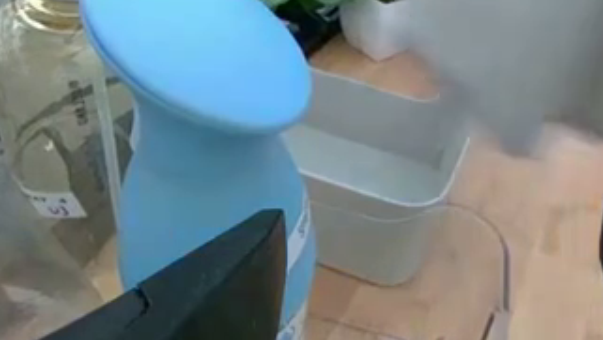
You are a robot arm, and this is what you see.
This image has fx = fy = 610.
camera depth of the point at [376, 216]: 34 cm
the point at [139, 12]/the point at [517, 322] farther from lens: the point at [517, 322]
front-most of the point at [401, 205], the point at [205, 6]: the point at [205, 6]
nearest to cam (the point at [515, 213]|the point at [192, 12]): the point at [192, 12]
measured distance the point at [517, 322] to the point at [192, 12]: 31 cm
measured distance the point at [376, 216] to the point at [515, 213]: 15 cm
